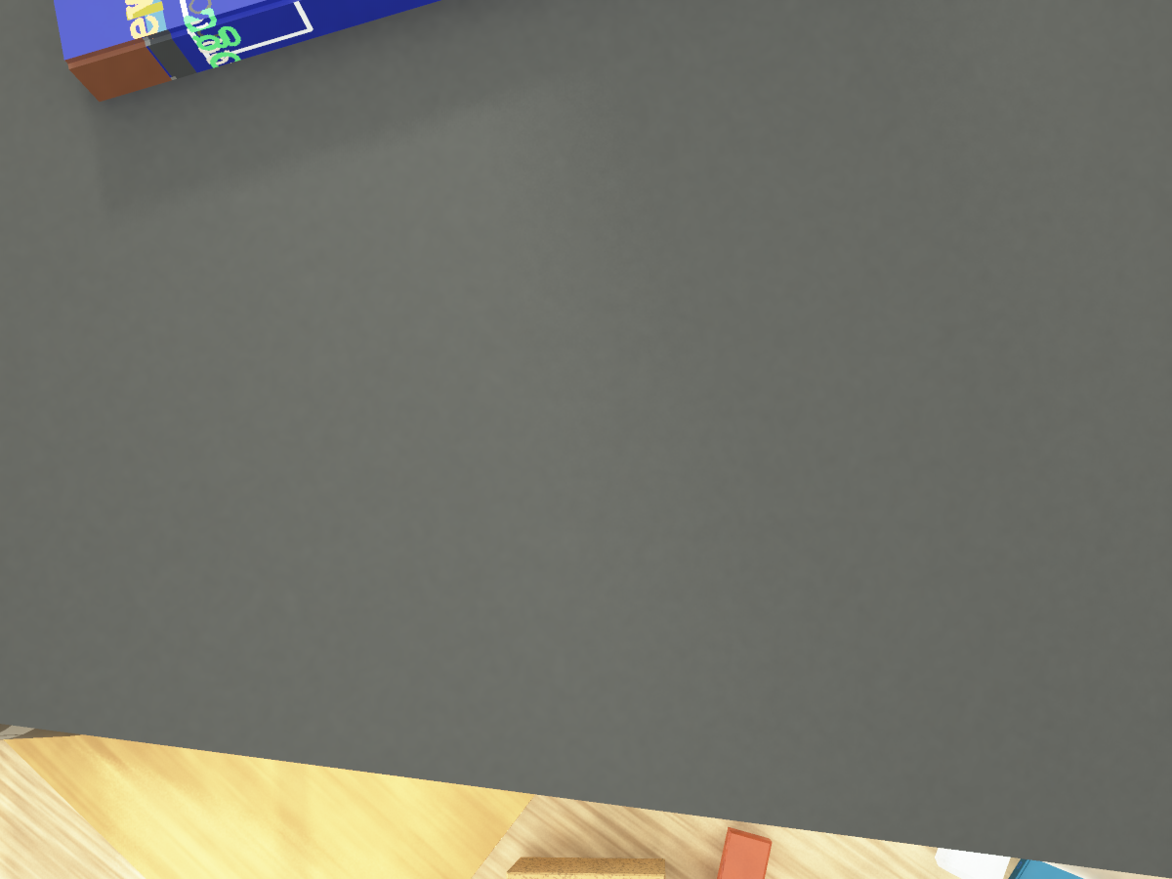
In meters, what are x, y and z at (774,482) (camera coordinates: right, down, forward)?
(0.027, 0.006, 0.149)

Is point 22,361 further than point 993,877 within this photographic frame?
No

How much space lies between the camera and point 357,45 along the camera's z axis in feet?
0.564

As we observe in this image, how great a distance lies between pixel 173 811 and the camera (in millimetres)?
535

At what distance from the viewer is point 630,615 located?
146 millimetres

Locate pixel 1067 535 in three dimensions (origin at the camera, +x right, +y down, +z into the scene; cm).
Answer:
(6.6, 1.3, 14.5)

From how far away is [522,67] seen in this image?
0.169 m

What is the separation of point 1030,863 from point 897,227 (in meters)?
0.439

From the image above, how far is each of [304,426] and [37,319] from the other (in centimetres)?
4.7

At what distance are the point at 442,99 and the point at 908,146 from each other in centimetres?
7.3

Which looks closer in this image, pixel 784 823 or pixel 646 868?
pixel 784 823

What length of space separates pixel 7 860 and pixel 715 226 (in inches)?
21.65

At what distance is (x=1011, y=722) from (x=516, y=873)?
377 millimetres

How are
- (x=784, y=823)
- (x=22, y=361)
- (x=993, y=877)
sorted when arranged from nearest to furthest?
1. (x=784, y=823)
2. (x=22, y=361)
3. (x=993, y=877)

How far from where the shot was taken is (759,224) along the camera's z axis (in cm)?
15.9

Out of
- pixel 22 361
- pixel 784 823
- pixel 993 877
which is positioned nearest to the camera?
pixel 784 823

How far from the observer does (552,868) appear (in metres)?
0.482

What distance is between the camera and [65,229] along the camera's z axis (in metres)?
0.168

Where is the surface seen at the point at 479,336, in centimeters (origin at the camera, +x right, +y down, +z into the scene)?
(-1.6, -1.5, 15.8)

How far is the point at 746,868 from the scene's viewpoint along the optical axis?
0.497m

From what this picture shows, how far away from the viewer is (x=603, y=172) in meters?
0.163
